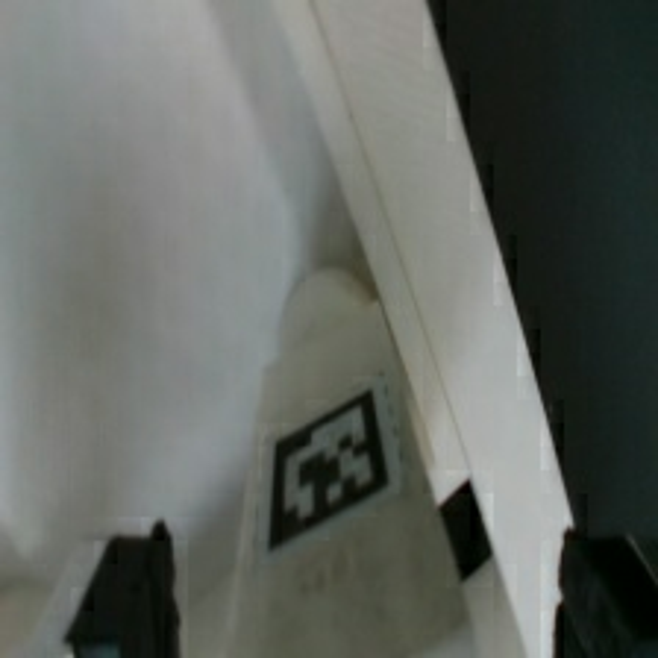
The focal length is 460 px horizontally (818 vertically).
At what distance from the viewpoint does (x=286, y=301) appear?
0.456ft

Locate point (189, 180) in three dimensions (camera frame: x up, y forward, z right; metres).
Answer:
(0.023, 0.131, -0.041)

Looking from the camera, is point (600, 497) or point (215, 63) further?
point (600, 497)

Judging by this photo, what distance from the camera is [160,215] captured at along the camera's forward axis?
0.13m

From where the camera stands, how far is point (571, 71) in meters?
0.13

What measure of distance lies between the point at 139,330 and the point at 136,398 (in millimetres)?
13

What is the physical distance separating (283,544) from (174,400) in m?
0.08

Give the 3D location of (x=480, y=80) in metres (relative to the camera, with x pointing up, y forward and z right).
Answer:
(0.039, 0.132, 0.042)

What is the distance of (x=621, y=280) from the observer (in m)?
0.15

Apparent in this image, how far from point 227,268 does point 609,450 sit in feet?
0.43

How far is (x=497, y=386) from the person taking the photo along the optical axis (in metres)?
0.12

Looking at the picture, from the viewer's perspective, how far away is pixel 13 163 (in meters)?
0.13

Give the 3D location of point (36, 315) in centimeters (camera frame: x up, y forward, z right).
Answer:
(0.1, 13.6, -8.7)

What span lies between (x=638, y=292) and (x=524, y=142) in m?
0.05

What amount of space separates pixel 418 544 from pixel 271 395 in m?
0.05

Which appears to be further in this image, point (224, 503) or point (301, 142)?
point (224, 503)

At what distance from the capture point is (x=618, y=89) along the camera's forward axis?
0.14 m

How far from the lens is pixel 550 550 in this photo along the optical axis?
0.13m

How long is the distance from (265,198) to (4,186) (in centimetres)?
7.2

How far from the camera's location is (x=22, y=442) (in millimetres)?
143

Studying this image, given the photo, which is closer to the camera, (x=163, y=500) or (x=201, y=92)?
(x=201, y=92)
